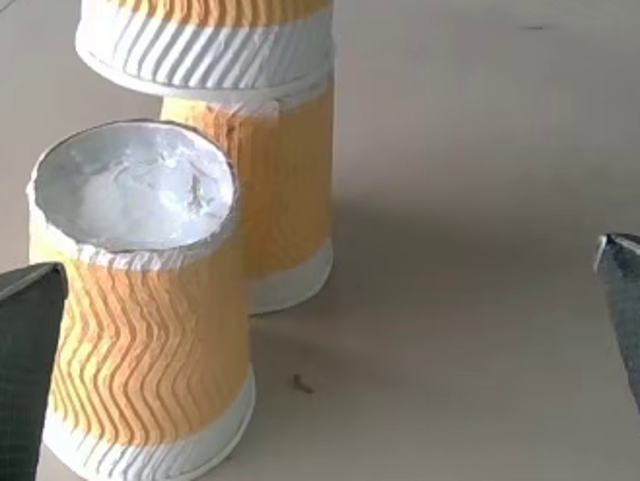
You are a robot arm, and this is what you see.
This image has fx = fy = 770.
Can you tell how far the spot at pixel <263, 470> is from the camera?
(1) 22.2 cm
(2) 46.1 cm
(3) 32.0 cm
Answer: (1)
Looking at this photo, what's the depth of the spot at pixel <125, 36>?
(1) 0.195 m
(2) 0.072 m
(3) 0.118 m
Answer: (1)
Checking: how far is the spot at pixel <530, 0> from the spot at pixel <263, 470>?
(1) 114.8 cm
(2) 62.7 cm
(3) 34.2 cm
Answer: (3)
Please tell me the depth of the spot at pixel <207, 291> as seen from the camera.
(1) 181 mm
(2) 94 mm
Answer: (1)
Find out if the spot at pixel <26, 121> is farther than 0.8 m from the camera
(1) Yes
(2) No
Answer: (2)
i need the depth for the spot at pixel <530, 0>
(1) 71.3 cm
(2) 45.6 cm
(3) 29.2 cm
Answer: (2)
